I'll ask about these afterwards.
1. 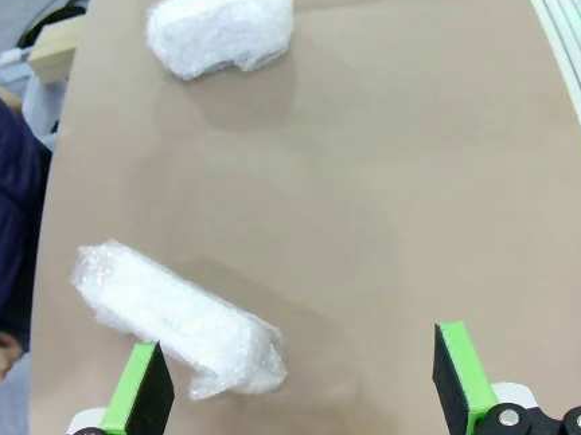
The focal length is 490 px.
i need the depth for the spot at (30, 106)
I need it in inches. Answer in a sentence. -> That's 62.9 inches.
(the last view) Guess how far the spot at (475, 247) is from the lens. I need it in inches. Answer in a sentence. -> Its depth is about 17.0 inches.
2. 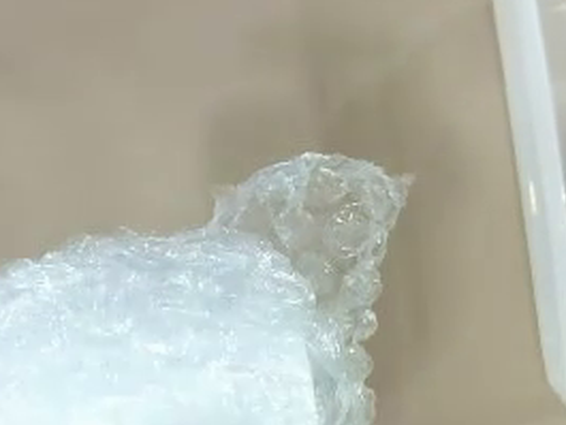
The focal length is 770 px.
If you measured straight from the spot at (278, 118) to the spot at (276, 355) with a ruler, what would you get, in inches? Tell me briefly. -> Estimated: 15.9 inches.
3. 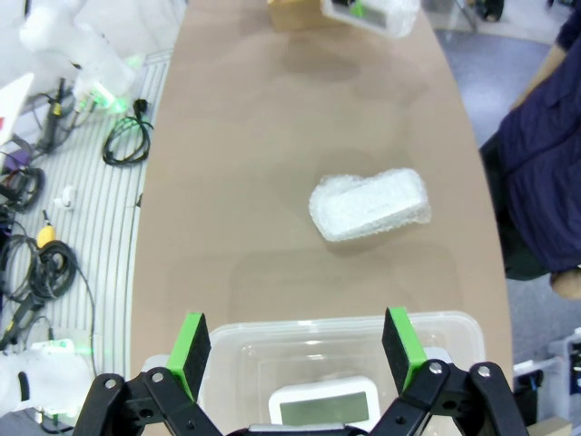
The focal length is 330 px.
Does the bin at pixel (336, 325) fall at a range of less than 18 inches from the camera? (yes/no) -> Yes.
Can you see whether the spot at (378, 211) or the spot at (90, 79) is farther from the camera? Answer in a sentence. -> The farther one is the spot at (90, 79).
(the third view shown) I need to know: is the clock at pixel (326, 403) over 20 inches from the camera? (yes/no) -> No.
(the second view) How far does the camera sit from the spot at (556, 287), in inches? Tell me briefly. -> Close to 16.5 inches.
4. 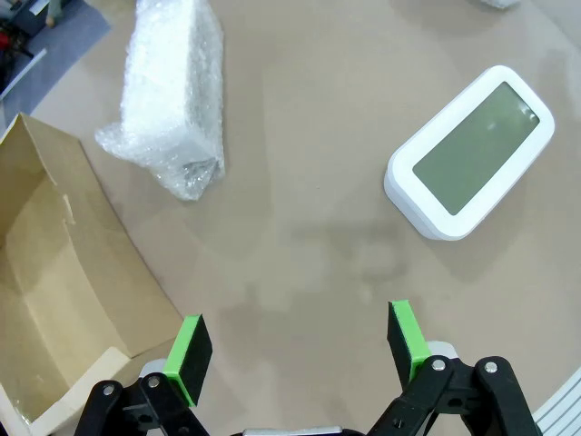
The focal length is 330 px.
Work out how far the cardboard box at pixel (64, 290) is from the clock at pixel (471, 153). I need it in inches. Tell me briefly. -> Roughly 15.2 inches in a straight line.
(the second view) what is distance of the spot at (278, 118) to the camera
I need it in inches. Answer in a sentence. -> That's 19.5 inches.
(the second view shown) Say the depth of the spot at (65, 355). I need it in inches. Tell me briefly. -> Estimated at 3.8 inches.
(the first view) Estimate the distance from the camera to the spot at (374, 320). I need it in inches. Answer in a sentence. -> Its depth is about 16.5 inches.
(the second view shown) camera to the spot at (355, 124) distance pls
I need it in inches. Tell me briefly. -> About 19.7 inches from the camera.
